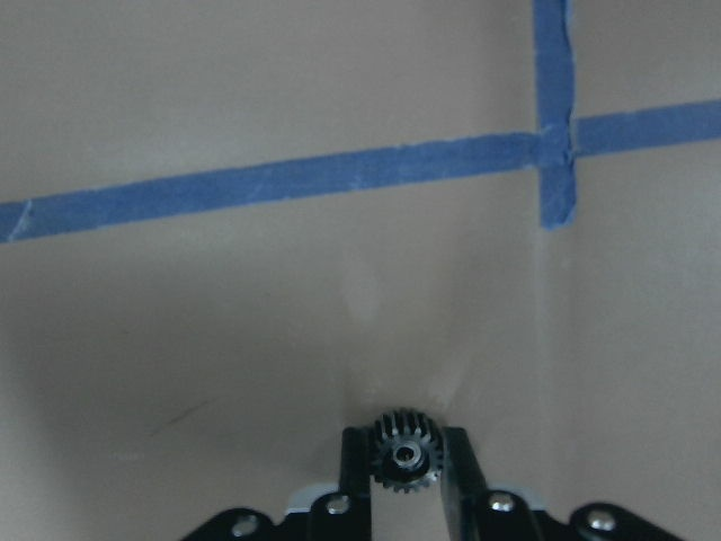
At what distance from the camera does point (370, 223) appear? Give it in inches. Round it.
5 inches
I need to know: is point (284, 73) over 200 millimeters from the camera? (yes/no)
no
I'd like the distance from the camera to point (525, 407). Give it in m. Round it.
0.16 meters
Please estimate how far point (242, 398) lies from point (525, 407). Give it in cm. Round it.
8 centimeters
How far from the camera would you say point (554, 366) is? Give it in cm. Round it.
15 centimeters
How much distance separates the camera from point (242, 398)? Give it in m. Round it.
0.15 meters
